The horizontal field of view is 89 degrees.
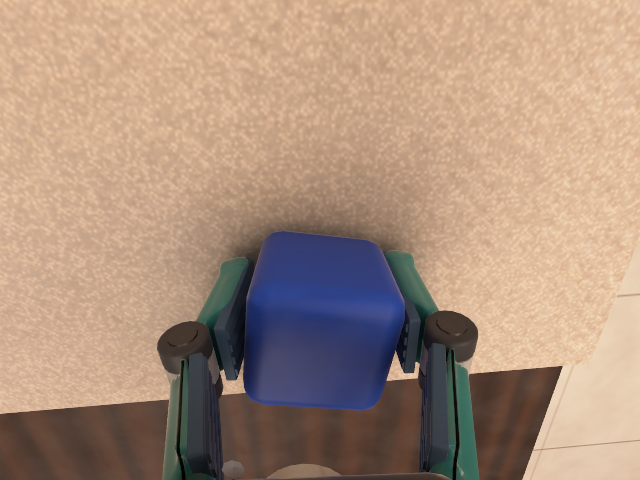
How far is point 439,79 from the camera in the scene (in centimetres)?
11.8

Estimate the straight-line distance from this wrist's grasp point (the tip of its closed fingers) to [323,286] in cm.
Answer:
3.8

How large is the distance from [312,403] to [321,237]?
0.06 m

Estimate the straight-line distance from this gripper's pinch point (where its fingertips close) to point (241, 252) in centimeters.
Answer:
3.8

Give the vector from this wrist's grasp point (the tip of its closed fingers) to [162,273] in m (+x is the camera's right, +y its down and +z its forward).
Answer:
(-0.068, -0.008, 0.009)

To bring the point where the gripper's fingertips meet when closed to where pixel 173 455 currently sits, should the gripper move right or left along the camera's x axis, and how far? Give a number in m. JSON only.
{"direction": "left", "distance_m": 0.032}

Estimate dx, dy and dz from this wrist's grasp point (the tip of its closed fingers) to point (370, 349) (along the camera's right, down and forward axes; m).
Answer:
(0.016, 0.011, -0.034)

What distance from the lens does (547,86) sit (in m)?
0.12

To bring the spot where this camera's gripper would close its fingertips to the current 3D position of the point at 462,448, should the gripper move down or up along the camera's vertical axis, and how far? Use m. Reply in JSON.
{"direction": "down", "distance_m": 0.023}

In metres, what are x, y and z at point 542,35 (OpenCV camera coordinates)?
(0.077, -0.071, 0.114)

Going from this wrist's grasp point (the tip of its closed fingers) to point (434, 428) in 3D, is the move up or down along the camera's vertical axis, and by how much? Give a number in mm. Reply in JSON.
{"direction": "down", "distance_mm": 18}

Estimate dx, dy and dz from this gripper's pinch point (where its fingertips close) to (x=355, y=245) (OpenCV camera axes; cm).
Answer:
(1.4, -2.0, -0.9)

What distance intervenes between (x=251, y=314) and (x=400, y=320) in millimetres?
45

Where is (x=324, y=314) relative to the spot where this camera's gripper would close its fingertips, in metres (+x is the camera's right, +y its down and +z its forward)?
(0.002, -0.001, -0.040)

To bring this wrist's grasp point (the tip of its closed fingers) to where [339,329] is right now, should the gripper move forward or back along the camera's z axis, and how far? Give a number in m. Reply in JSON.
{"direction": "back", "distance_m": 0.038}

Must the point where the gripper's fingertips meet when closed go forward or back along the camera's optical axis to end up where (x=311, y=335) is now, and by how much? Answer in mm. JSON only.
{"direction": "back", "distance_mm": 37}

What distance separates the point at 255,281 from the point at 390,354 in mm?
48

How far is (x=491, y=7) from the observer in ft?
0.36

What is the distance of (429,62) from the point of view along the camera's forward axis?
115 mm

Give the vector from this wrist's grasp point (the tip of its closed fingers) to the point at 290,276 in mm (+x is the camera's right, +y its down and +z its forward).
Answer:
(-8, -11, -35)
